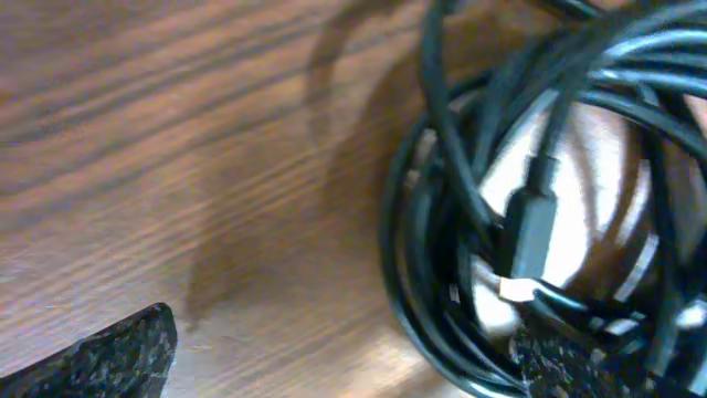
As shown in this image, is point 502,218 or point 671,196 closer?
point 502,218

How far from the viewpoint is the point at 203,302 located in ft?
0.355

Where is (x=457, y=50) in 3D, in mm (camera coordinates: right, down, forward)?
(34, -48, 116)

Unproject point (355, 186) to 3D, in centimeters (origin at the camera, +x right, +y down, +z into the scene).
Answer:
(0.0, -0.4, 11.3)

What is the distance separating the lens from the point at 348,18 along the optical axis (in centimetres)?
11.0

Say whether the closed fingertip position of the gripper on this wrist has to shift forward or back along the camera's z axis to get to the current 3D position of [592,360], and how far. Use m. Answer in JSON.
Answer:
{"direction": "back", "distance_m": 0.026}

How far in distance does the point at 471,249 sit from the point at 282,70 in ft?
0.252

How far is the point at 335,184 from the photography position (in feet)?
0.369

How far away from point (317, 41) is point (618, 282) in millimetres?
136

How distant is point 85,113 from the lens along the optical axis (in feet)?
0.327

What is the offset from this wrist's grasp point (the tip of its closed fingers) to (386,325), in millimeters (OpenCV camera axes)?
(12, 8, 23)

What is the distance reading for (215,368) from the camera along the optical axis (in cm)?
11.0

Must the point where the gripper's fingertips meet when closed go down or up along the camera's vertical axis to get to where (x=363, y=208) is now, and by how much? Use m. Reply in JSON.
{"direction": "up", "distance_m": 0.031}

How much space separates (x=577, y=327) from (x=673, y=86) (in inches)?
3.25

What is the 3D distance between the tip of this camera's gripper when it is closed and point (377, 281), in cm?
2.4

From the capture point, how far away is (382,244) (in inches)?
4.42

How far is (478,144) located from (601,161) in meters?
0.064

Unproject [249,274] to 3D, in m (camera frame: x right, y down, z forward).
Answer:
(-0.032, 0.023, 0.110)

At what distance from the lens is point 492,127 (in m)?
0.096

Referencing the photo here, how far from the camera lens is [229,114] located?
0.106m

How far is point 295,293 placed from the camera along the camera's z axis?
11.3cm

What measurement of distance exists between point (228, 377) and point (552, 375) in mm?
91

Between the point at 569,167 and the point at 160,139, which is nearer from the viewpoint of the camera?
the point at 160,139

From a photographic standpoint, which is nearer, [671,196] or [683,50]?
[683,50]

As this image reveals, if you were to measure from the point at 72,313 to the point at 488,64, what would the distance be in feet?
0.487
